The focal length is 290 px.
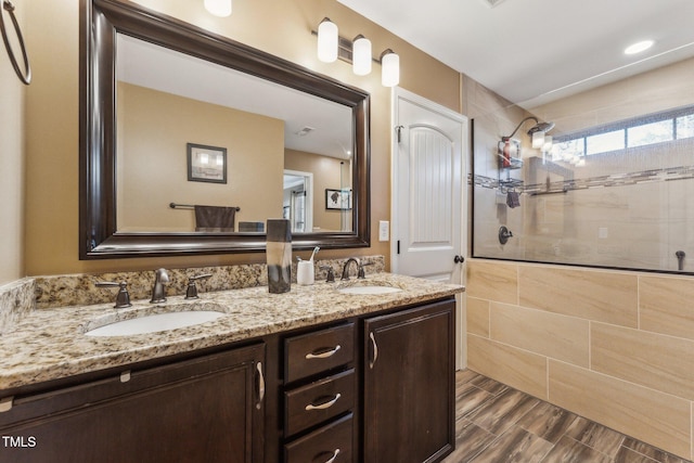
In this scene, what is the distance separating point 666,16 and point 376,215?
2.08 metres

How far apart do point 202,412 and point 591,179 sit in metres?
2.76

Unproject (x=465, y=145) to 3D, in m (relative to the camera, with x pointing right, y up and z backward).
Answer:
(0.98, 0.71, -2.43)

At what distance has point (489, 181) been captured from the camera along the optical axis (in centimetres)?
259

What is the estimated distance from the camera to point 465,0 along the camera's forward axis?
5.46 ft

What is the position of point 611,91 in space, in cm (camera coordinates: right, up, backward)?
(193, 102, -215)

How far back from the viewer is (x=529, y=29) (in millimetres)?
1896

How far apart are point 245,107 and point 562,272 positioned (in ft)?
7.00

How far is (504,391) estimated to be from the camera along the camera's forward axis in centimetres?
210

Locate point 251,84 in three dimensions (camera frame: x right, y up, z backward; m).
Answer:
(-0.46, 0.71, -1.42)

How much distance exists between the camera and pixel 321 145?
1.66 meters

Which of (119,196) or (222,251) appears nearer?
(119,196)

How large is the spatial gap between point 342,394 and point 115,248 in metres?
0.97

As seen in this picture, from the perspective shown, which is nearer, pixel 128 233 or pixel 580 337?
pixel 128 233

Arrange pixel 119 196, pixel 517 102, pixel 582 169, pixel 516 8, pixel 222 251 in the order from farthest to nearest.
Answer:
pixel 517 102 → pixel 582 169 → pixel 516 8 → pixel 222 251 → pixel 119 196

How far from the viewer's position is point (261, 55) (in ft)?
4.64

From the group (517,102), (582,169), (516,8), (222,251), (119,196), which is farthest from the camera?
(517,102)

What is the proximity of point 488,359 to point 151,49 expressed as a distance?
278 centimetres

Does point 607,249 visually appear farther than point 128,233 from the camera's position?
Yes

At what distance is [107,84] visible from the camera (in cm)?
108

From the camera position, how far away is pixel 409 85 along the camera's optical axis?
6.75 feet

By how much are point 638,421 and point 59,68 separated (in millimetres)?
3096

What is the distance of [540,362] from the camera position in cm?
201
